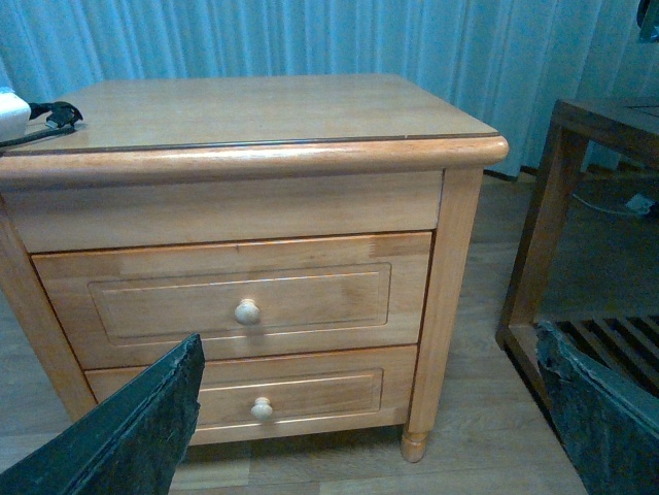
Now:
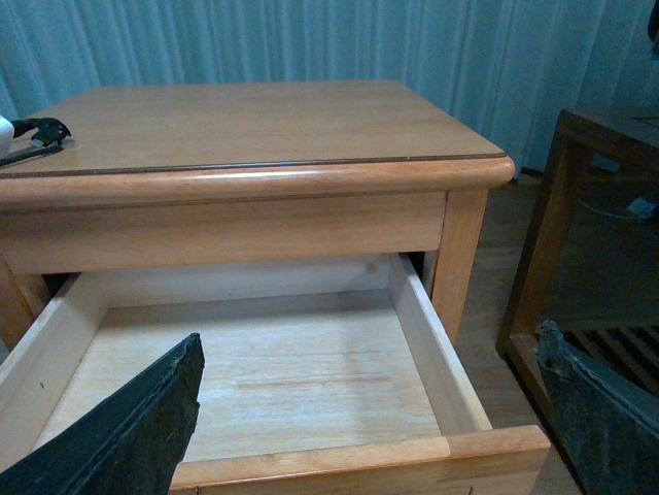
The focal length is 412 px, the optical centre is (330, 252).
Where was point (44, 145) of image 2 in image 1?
[58, 127]
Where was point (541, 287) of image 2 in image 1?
[538, 276]
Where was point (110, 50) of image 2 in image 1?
[114, 47]
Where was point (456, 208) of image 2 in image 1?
[452, 187]
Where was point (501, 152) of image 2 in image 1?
[495, 131]
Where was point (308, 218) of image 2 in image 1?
[310, 195]
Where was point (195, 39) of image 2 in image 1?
[197, 37]
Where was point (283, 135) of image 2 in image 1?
[286, 119]
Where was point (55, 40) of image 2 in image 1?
[60, 38]
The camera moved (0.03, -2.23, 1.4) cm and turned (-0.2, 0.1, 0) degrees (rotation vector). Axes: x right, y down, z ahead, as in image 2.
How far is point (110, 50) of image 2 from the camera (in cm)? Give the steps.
Same point in image 1: (114, 47)
Lens distortion: small
Without the rotation = (114, 47) rotated by (0.2, -0.1, 0) degrees = (113, 45)
Shift in y = 45 - 50 = -5 px, too small to triangulate
Depth by eye ≈ 120.4 cm
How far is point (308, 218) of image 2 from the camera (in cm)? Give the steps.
Same point in image 1: (310, 195)
Lens distortion: small
Without the rotation = (310, 195) rotated by (0.2, -0.1, 0) degrees = (309, 194)
Shift in y = 194 - 218 = -24 px
Pixels from centre = 194 - 252 = -58 px
Depth = (focal length · move down - pixels from centre · move ahead) / shift = (412 · (-2.23) - (-58) · 1.4) / (-24) = (-918.76 - (-81.2)) / (-24) = -837.56 / (-24) = 34.9 cm
